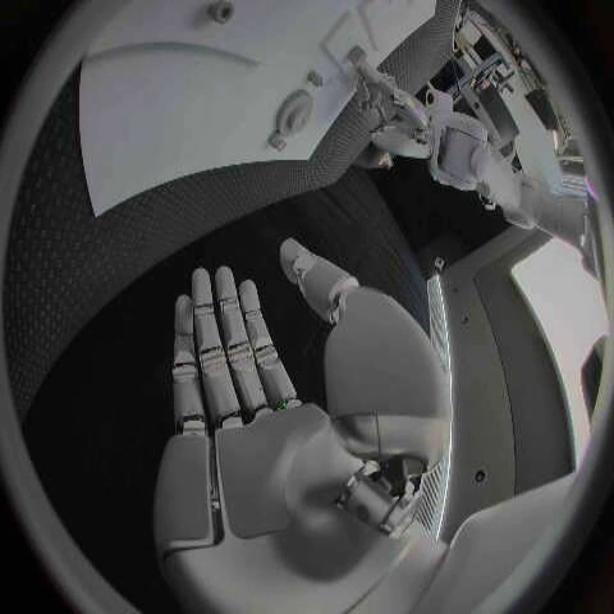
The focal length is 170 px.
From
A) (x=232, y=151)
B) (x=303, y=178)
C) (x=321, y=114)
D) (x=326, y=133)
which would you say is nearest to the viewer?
(x=232, y=151)

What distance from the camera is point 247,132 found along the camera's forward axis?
167 mm

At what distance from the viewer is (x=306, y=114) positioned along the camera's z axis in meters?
0.185

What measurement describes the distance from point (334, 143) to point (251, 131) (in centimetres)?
31.9

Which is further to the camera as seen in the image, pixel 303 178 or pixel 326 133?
pixel 303 178

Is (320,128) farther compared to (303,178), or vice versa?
(303,178)

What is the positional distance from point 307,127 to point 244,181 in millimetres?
137

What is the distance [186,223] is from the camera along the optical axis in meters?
0.205

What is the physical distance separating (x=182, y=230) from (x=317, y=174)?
1.496ft

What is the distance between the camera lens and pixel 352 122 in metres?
0.337

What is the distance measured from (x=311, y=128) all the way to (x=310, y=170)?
182 mm

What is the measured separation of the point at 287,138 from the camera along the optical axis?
0.774 feet

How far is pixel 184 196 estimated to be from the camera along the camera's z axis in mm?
168

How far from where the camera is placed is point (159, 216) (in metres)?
0.152

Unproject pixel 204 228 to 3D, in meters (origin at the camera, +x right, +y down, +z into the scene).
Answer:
(-0.168, -0.107, 0.256)

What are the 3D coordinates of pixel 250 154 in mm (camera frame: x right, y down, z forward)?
(-75, -175, 205)

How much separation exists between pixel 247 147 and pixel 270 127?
0.131 feet

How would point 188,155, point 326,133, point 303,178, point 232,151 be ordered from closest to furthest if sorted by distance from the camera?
point 188,155 < point 232,151 < point 326,133 < point 303,178

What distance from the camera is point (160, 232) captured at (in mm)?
171

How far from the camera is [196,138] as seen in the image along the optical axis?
12.0 cm

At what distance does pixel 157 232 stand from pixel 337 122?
385mm

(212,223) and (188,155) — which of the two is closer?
(188,155)

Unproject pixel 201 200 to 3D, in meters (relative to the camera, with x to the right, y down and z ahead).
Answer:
(-0.141, -0.119, 0.200)
